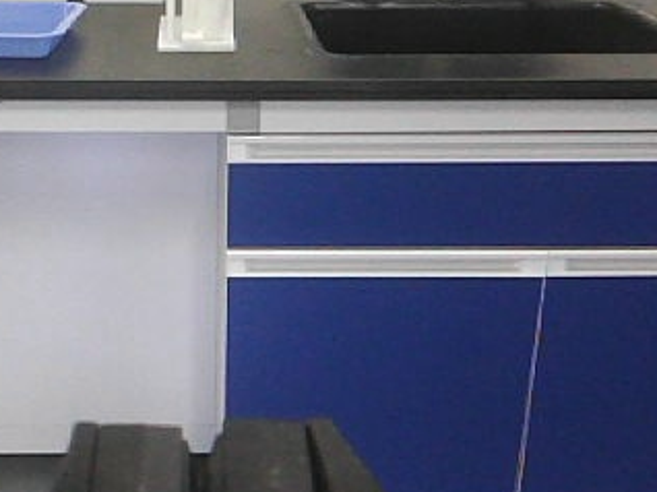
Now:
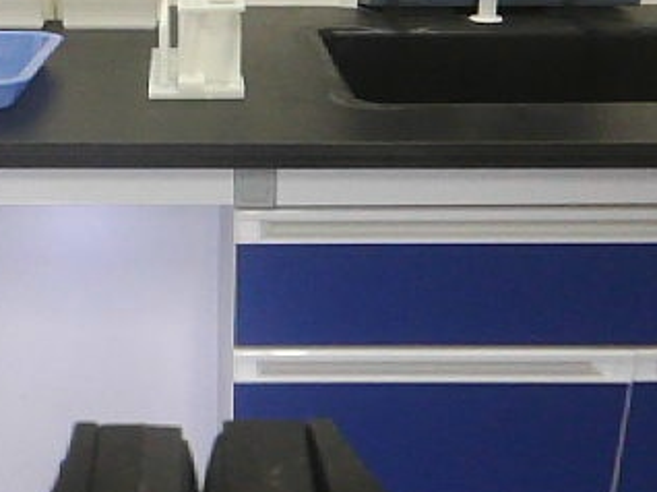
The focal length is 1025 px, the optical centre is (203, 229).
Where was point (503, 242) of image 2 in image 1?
[439, 162]
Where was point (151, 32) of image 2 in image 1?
[160, 4]
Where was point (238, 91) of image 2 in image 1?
[230, 46]
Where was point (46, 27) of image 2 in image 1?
[71, 0]
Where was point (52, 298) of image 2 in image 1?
[75, 230]
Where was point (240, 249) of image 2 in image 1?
[231, 167]
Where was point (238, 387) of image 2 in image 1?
[230, 281]
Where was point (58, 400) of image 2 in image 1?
[80, 319]
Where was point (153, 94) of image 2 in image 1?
[162, 48]
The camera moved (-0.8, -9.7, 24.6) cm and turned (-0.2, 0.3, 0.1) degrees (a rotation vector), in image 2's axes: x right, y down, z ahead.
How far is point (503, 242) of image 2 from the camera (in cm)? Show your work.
Match in image 1: (439, 162)
Lens distortion: small
With the camera's turn undone = (439, 162) rotated by (0.2, -0.3, -0.1) degrees = (433, 158)
Shift in y = 158 - 242 = -84 px
Pixels from centre = 158 - 229 = -71 px
Depth = (focal length * move down - pixels from centre * move ahead) / shift = (1025 * (-9.7) - (-71) * 24.6) / (-84) = (-9942.5 - (-1746.6)) / (-84) = -8195.9 / (-84) = 97.6 cm
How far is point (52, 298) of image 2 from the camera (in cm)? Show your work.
Match in image 1: (75, 230)
Lens distortion: small
With the camera's turn undone = (75, 230) rotated by (0.2, -0.3, -0.1) degrees = (70, 227)
Shift in y = 227 - 298 = -71 px
Pixels from centre = 227 - 229 = -2 px
Depth = (focal length * move down - pixels from centre * move ahead) / shift = (1025 * (-9.7) - (-2) * 24.6) / (-71) = (-9942.5 - (-49.2)) / (-71) = -9893.3 / (-71) = 139.3 cm
